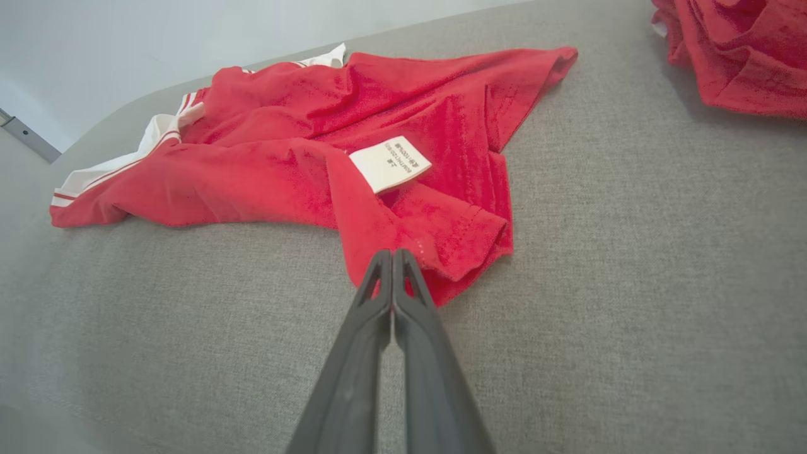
In the actual world, the white care label @ (391, 161) is how far from the red garment @ (259, 166), in inches?
Answer: roughly 4 inches
